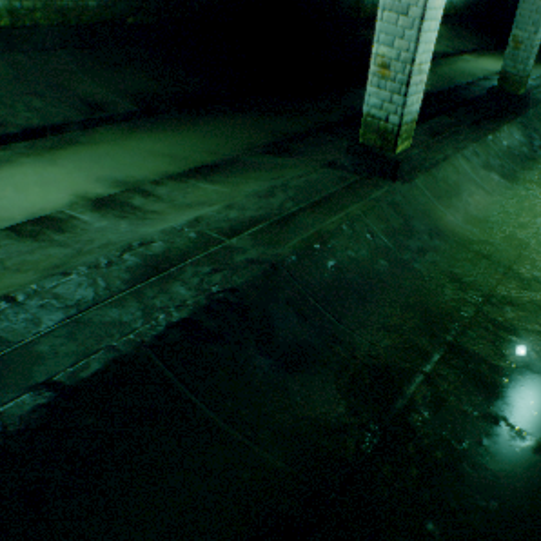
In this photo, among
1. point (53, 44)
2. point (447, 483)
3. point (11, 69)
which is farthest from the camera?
point (53, 44)

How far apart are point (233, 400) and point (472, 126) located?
21.4ft

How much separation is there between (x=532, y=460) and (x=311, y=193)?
302 cm

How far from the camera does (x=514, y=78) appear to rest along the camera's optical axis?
31.0ft

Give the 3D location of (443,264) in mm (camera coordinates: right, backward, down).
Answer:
(1588, -5097, -50)

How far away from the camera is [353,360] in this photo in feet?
12.4

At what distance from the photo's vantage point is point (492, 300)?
4941 millimetres

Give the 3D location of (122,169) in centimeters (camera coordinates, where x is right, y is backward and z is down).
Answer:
(-142, -654, -97)

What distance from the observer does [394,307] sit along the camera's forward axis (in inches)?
172

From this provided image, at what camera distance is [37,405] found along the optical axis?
2802mm

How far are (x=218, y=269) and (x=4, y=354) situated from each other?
4.49 feet

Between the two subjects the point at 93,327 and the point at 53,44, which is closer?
the point at 93,327

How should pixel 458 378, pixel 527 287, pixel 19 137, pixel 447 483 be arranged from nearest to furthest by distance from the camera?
pixel 447 483 < pixel 458 378 < pixel 527 287 < pixel 19 137

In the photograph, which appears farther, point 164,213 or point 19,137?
point 19,137

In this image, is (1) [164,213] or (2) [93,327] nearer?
(2) [93,327]

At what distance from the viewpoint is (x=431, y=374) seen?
3825 mm

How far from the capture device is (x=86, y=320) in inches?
134

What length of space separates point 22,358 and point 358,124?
22.0ft

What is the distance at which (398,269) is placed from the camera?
4818mm

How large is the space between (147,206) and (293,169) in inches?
65.8

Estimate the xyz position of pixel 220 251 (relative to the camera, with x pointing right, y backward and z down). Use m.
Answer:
(-0.30, -4.22, -0.11)

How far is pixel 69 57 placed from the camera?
8.41m

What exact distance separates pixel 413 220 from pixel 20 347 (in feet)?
11.8
